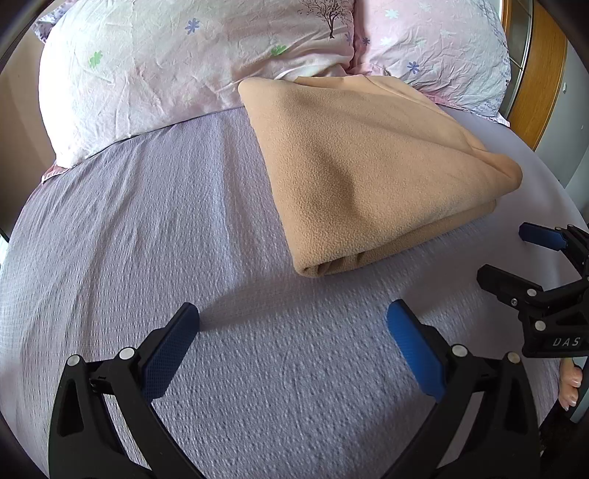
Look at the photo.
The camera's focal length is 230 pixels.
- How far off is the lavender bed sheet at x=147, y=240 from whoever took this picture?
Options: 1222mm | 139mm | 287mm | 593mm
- 139mm
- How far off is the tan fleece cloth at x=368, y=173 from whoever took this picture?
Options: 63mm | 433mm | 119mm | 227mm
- 119mm
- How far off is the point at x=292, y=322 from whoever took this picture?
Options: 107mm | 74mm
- 107mm
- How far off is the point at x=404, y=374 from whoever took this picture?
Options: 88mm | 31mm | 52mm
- 88mm
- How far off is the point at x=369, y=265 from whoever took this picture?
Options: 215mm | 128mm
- 128mm
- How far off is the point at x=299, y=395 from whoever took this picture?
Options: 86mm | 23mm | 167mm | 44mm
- 86mm
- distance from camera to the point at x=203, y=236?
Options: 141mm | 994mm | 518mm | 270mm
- 141mm
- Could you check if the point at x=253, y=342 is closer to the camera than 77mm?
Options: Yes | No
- No
